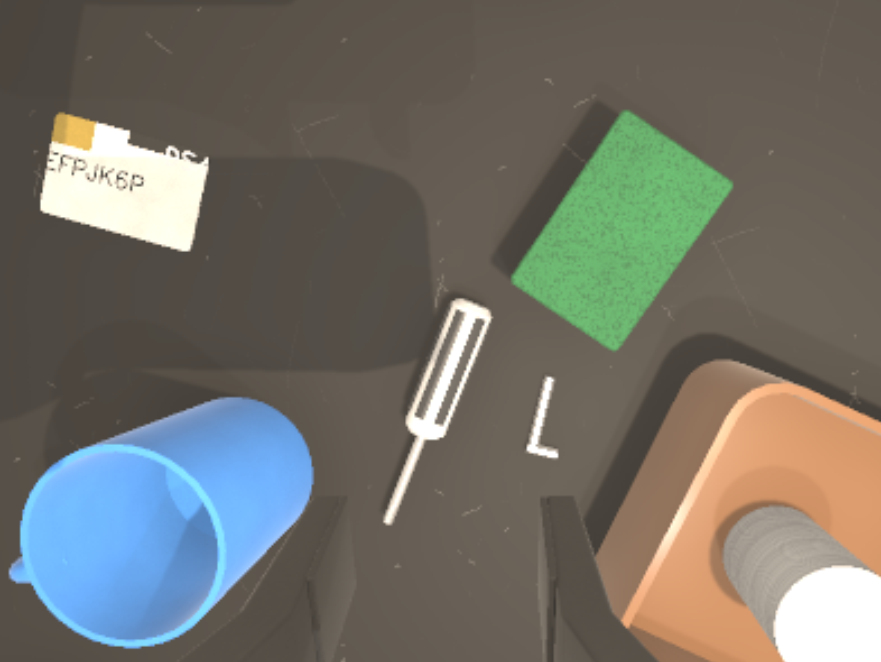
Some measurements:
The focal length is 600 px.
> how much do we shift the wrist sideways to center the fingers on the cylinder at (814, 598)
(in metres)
0.145 m to the right
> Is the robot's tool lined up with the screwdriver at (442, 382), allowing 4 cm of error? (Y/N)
N
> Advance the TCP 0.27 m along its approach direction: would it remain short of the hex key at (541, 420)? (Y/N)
N
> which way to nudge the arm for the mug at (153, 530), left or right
left
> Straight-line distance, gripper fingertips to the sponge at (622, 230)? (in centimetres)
19.7 cm
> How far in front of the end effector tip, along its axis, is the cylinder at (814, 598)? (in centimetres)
11.4 cm
